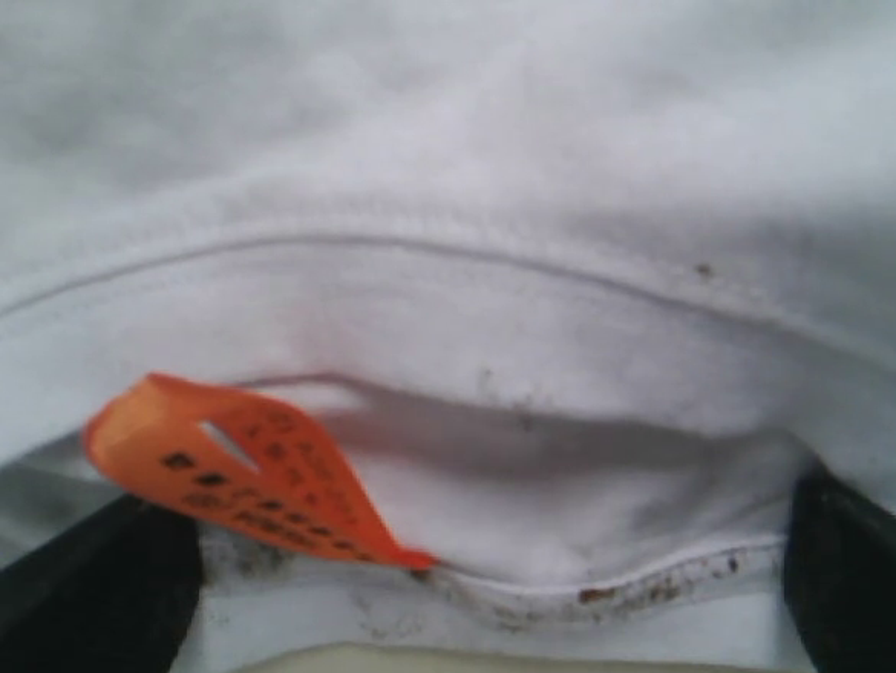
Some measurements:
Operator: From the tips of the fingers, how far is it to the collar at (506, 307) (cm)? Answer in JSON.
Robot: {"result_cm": 4.2}
